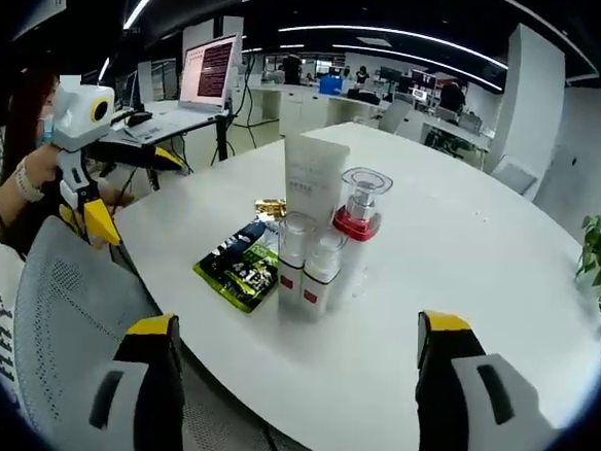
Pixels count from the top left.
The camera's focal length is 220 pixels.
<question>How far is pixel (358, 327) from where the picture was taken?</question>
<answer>approximately 23.1 centimetres</answer>
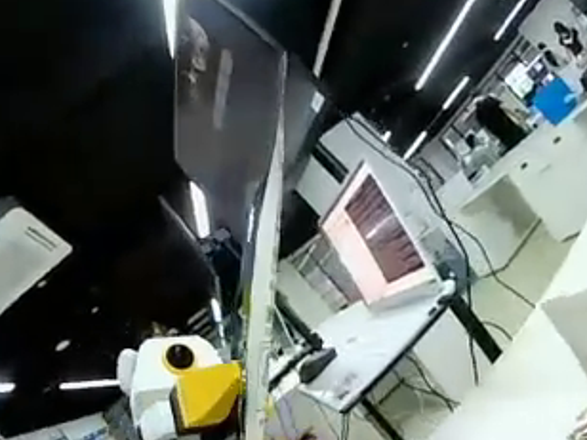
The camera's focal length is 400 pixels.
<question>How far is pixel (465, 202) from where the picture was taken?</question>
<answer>approximately 329.5 centimetres</answer>
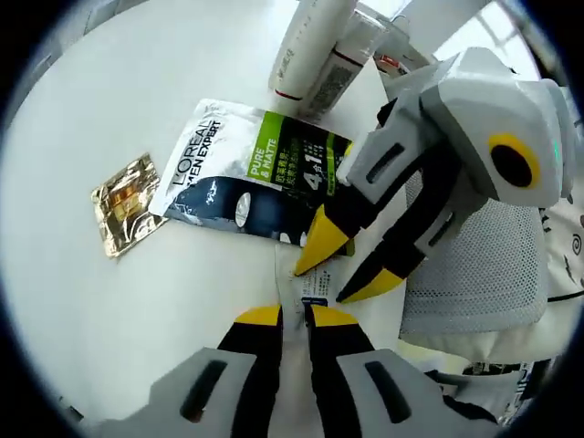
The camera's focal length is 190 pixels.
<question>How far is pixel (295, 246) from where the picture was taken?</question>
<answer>approximately 13.7 centimetres</answer>
